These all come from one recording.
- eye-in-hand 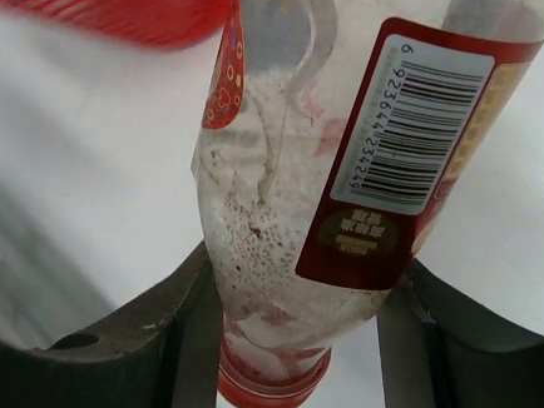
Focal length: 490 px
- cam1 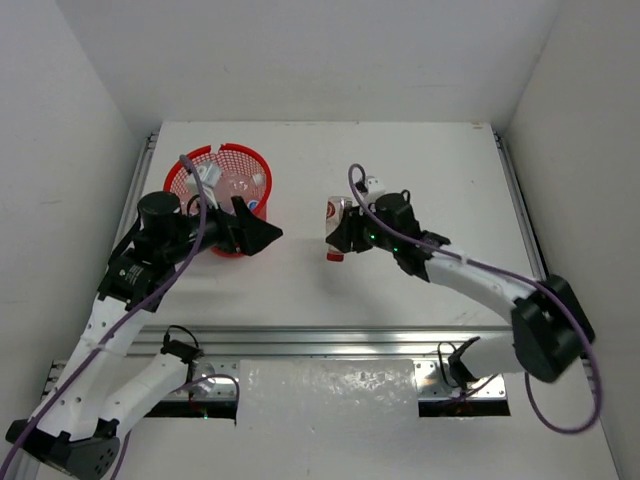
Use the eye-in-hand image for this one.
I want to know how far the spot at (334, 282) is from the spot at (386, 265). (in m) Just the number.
0.012
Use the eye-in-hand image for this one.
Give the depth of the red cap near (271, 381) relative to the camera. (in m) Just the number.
0.159
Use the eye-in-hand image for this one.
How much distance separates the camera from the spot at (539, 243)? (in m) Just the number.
0.244
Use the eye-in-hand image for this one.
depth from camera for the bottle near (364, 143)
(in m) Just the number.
0.090
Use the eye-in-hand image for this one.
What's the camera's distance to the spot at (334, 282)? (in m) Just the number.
0.111
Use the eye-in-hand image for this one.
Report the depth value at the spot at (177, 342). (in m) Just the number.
0.089
